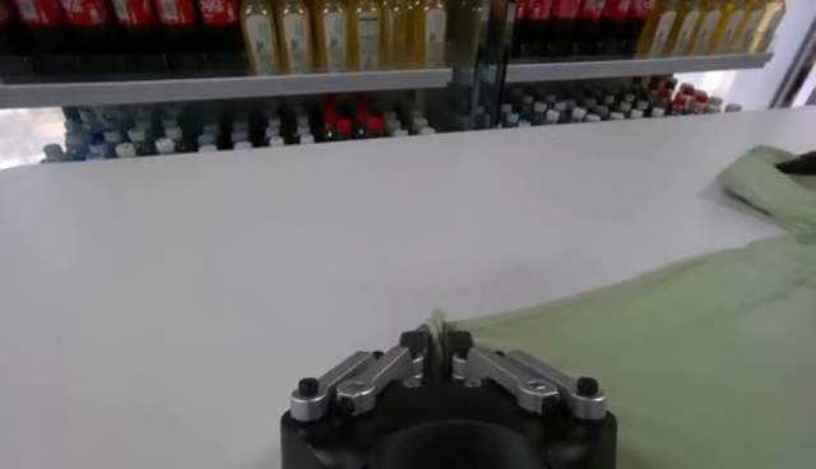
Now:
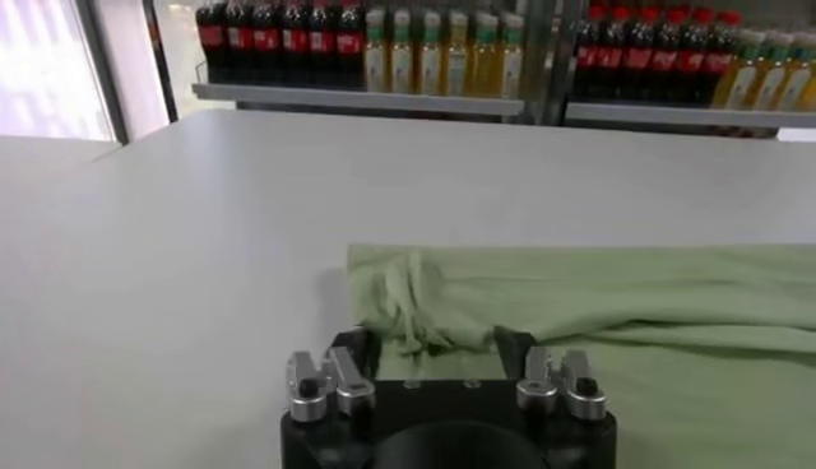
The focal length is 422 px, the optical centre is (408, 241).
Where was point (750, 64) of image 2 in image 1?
[671, 8]
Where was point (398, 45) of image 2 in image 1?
[288, 8]
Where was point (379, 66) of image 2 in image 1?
[266, 39]
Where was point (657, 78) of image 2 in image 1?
[587, 28]
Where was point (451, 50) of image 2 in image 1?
[359, 11]
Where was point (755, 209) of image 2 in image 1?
out of view
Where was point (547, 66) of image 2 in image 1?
[482, 20]
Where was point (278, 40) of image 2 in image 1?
[106, 10]
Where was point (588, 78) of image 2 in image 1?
[518, 34]
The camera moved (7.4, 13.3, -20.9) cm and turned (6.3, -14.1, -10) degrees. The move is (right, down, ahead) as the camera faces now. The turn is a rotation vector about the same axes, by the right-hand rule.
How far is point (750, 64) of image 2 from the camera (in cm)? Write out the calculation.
In image 1: (671, 8)
Lens distortion: small
Corrected for the turn = (671, 8) rotated by (-6.3, 14.1, 10) degrees = (867, 87)
Shift in x = 867 − 750 = 117 px
Pixels from centre = 867 − 408 = 459 px
Depth = (focal length × move right − pixels from centre × move ahead) / shift = (422 × 7.4 − 459 × (-20.9)) / 117 = (3122.8 − (-9593.1)) / 117 = 12715.9 / 117 = 108.7 cm
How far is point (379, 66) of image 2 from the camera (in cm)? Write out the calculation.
In image 1: (266, 39)
Lens distortion: small
Corrected for the turn = (266, 39) rotated by (-6.3, 14.1, 10) degrees = (408, 89)
Shift in x = 408 − 379 = 29 px
Pixels from centre = 408 − 408 = 0 px
Depth = (focal length × move right − pixels from centre × move ahead) / shift = (422 × 7.4 − 0 × (-20.9)) / 29 = (3122.8 − 0) / 29 = 3122.8 / 29 = 107.7 cm
